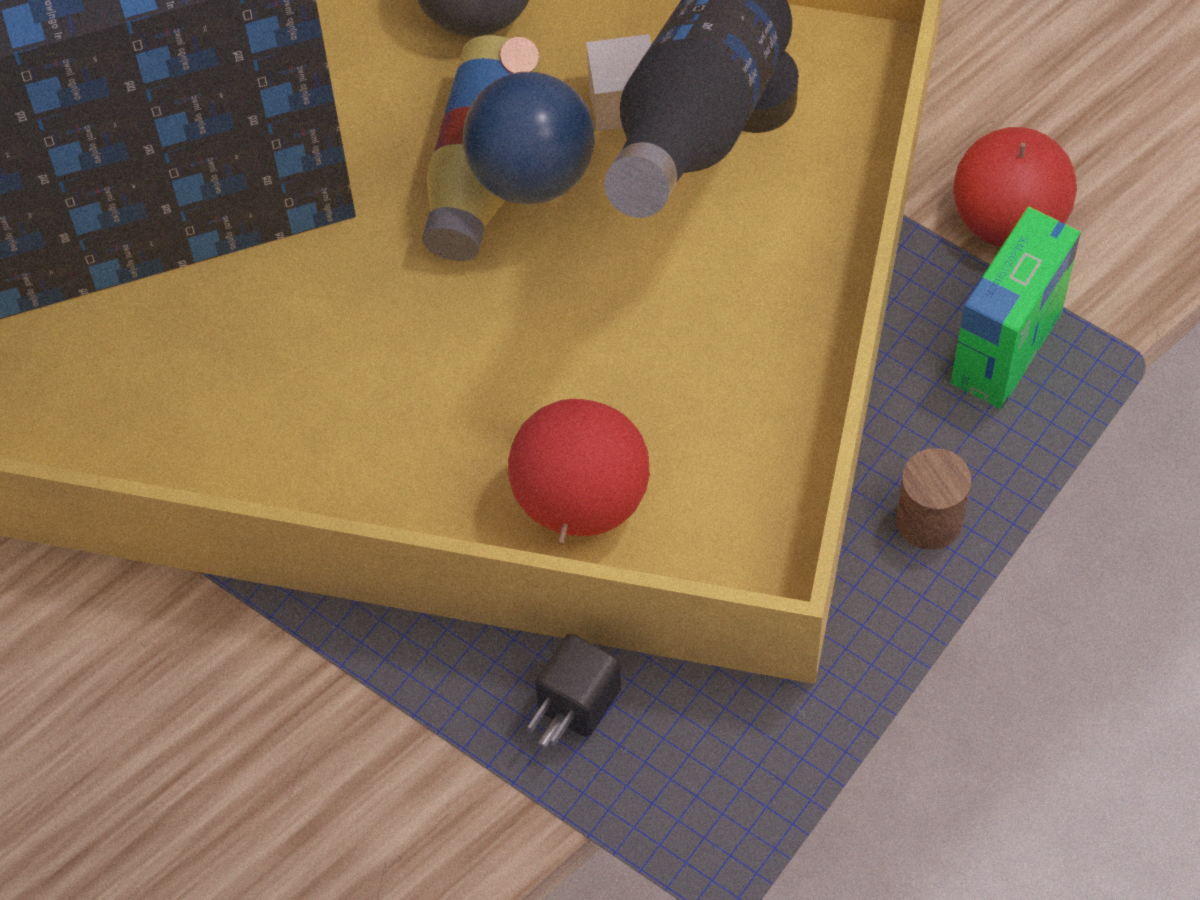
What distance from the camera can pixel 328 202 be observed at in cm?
144.9

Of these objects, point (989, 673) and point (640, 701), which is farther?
point (989, 673)

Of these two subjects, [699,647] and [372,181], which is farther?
[372,181]

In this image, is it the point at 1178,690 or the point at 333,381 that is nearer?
the point at 333,381

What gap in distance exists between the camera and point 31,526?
4.494 ft

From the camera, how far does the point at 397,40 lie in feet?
5.00

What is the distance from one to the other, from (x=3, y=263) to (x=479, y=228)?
0.786ft

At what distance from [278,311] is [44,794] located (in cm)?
28.0

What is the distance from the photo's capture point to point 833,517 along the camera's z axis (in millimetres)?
1298

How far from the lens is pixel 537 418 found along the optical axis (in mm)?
1341

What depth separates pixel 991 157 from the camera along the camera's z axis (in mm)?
1414

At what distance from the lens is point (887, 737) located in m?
1.97

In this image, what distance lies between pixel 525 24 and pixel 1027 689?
2.299ft

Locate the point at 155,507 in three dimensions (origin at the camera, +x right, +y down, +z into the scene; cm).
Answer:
(-20.9, 2.7, 132.0)

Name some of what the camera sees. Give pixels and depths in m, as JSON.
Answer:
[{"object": "ball", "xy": [528, 138], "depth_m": 1.379}, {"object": "bottle", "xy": [693, 95], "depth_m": 1.316}]

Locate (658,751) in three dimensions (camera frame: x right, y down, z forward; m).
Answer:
(0.028, 0.143, 1.325)

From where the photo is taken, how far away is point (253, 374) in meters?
1.43

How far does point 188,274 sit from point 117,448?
0.11 metres
